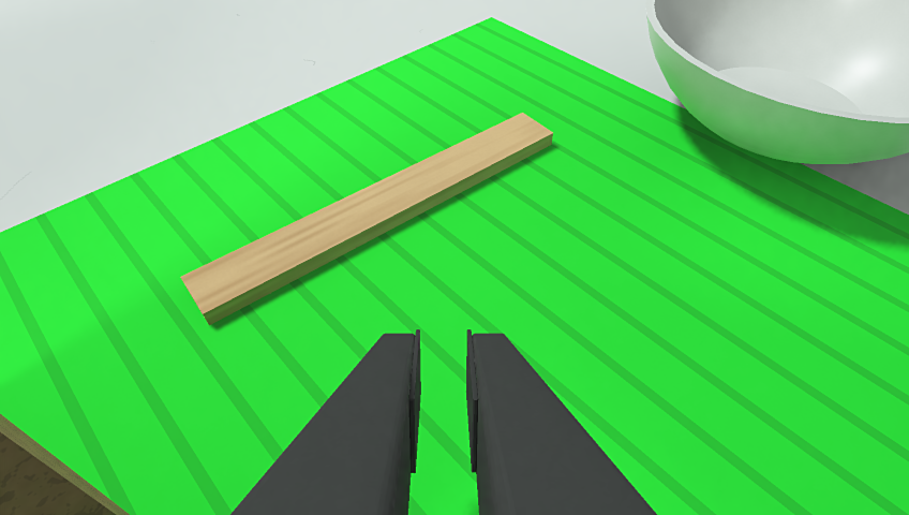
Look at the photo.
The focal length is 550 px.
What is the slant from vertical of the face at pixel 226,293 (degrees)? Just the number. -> 89
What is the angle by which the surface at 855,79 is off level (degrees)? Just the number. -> 39
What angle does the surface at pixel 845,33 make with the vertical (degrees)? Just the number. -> 36
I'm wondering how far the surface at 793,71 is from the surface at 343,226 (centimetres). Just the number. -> 20.0
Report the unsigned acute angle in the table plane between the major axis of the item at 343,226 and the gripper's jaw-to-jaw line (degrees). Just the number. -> 38
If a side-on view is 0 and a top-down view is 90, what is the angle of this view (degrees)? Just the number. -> 48
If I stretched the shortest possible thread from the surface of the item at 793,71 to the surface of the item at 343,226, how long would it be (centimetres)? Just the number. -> 4.3
